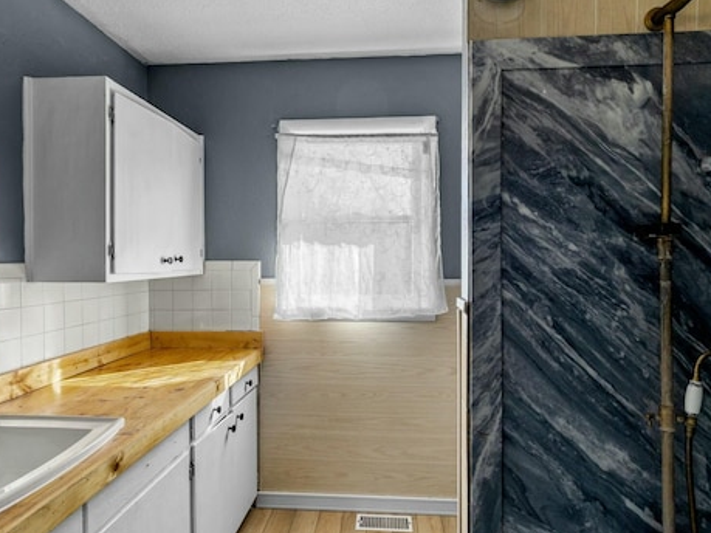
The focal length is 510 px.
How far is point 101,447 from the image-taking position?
54.0 inches

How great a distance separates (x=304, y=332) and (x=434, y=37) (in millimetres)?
1712

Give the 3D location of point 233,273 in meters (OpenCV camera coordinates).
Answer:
(-0.70, 0.04, 2.93)

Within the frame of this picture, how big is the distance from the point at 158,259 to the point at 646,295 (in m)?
1.94

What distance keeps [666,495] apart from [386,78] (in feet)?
7.79

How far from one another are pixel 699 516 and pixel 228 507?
1884 millimetres

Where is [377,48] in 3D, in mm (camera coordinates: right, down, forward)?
(116, -1177, 2777)

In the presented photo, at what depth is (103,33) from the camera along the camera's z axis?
2.53m

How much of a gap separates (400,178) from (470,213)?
5.00 ft

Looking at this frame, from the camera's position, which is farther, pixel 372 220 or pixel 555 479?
pixel 372 220

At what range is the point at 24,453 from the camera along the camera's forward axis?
1.56 m

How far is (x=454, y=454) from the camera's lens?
9.32 feet

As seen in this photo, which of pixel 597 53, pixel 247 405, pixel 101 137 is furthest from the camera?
pixel 247 405

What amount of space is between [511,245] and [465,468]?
598 mm

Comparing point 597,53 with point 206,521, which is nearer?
point 597,53

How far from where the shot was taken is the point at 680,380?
4.04 ft

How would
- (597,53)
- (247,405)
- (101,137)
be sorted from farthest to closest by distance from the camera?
(247,405) → (101,137) → (597,53)

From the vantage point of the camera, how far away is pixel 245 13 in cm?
237

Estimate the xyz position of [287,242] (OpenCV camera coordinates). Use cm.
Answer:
(-38, -13, 282)

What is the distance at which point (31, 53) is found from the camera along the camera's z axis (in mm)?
2030

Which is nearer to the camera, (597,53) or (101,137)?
(597,53)

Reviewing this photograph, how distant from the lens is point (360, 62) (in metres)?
2.88

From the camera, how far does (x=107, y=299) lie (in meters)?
2.53
